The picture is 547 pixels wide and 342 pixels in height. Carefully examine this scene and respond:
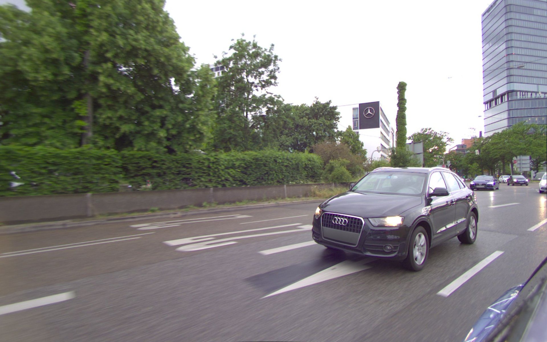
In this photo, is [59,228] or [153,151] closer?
[59,228]

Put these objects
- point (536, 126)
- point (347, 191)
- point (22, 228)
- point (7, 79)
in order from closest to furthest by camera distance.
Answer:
point (347, 191) → point (22, 228) → point (7, 79) → point (536, 126)

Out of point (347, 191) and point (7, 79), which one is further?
point (7, 79)

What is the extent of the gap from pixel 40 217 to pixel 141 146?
4402mm

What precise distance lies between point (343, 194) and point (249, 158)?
10.9 m

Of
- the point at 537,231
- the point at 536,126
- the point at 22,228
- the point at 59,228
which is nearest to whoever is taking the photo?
the point at 537,231

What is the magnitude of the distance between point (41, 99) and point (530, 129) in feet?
273

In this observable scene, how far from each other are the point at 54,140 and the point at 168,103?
480cm

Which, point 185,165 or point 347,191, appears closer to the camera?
point 347,191

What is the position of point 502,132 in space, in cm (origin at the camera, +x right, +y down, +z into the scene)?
(5387, -779, 6552)

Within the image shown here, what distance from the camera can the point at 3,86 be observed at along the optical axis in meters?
10.7

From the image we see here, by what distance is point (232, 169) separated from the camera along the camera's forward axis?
1524 centimetres

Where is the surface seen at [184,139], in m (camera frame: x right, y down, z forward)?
(-4.05, -1.29, 13.36)

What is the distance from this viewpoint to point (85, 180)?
10.6 meters

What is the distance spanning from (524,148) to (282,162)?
65.9 meters

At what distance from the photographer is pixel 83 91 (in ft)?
37.4

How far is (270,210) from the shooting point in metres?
12.2

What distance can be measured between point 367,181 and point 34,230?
958 centimetres

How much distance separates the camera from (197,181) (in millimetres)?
13834

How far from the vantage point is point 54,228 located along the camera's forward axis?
28.8ft

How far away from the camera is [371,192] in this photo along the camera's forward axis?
5.07 metres

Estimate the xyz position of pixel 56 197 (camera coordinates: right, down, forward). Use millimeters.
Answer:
(-7128, 960, 9460)

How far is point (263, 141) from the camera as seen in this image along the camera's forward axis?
2250cm
